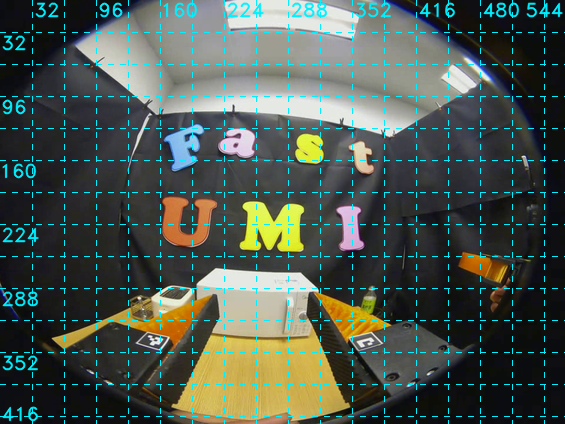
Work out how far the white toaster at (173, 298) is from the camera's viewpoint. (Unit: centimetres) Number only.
51.5
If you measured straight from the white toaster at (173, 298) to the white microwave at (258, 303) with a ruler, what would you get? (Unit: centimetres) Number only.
30.6
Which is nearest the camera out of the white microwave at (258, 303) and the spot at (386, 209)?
white microwave at (258, 303)
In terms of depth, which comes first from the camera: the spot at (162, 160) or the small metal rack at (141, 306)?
small metal rack at (141, 306)
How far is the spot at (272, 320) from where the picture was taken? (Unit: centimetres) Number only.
55.0
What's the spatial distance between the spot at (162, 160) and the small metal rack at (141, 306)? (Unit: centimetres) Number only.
94.1
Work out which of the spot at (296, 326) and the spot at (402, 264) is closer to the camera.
spot at (296, 326)
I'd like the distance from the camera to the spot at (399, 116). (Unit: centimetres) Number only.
168.7
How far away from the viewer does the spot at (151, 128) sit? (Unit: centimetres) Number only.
95.1
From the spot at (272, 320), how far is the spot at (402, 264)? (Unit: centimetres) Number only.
100.4
